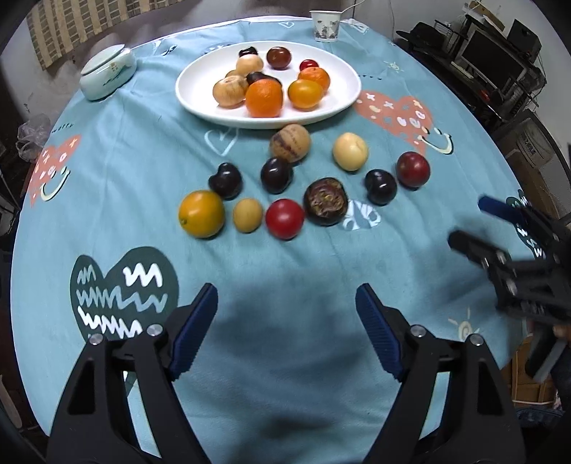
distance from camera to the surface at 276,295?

About 16.7 centimetres.

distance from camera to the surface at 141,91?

About 26.6 centimetres.

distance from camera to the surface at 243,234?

About 18.5 centimetres.

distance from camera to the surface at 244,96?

About 22.5 centimetres.

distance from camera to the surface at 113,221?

About 17.9 centimetres.

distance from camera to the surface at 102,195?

About 18.8 centimetres.

